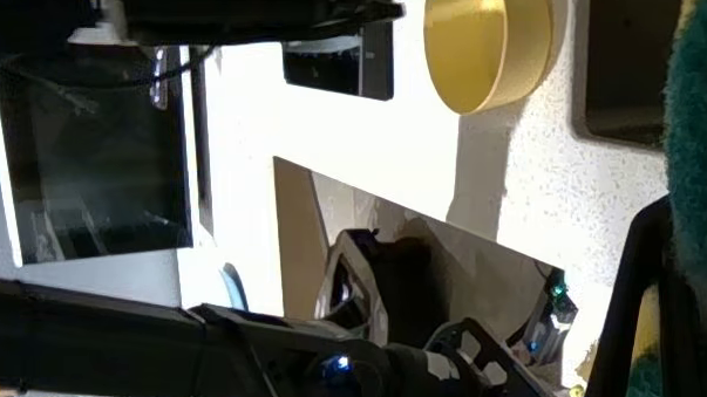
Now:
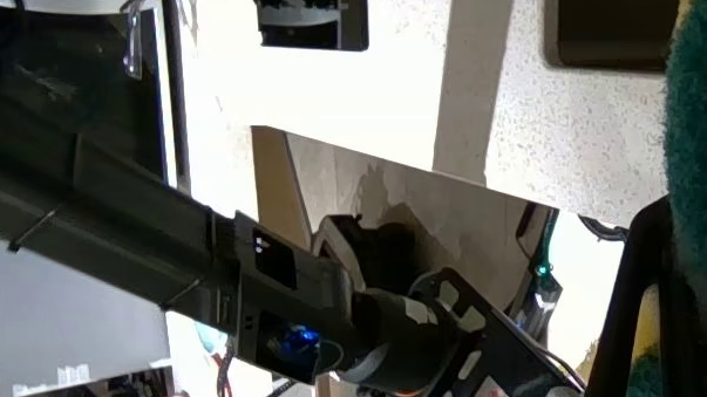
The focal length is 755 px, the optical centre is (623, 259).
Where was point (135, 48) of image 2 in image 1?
[160, 79]
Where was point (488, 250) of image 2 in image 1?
[504, 271]
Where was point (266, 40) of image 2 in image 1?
[290, 78]
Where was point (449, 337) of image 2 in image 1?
[471, 392]
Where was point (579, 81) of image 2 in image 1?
[607, 155]
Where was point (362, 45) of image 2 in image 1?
[386, 94]
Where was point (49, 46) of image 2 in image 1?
[79, 67]
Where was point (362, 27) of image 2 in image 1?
[387, 78]
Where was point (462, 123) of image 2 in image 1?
[487, 182]
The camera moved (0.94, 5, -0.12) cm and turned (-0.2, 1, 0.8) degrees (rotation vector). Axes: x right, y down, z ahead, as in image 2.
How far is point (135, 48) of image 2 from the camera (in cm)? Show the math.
Same point in image 1: (160, 79)
Lens distortion: small
Corrected for the turn = (160, 79) rotated by (0.2, -1, -0.8) degrees = (139, 81)
Shift in y = 81 − 48 = 33 px
Pixels from centre = 81 − 259 = -178 px
Depth = (focal length × move down − pixels from centre × move ahead) / shift = (755 × 5 − (-178) × (-0.12)) / 33 = (3775 − 21.36) / 33 = 3753.64 / 33 = 113.7 cm
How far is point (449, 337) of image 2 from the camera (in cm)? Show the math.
Same point in image 1: (471, 392)
Lens distortion: small
Corrected for the turn = (471, 392) rotated by (0.2, -1, -0.8) degrees = (459, 392)
Shift in y = 392 − 337 = 55 px
Pixels from centre = 392 − 259 = 133 px
Depth = (focal length × move down − pixels from centre × move ahead) / shift = (755 × 5 − 133 × (-0.12)) / 55 = (3775 − (-15.96)) / 55 = 3790.96 / 55 = 68.9 cm
